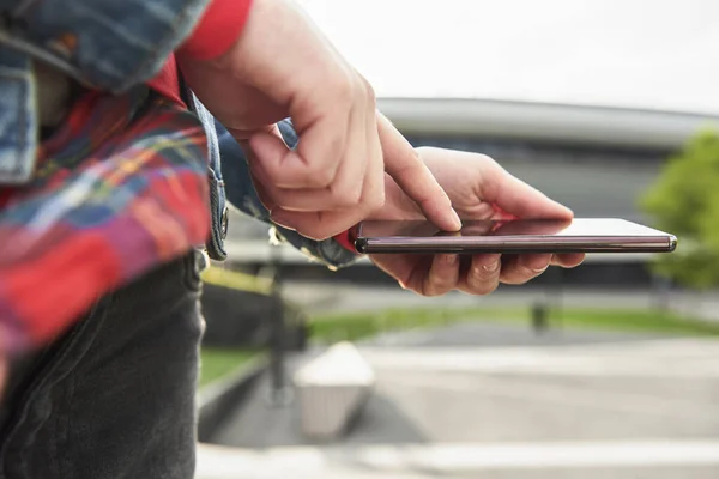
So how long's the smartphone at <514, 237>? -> 0.152 m end to end.
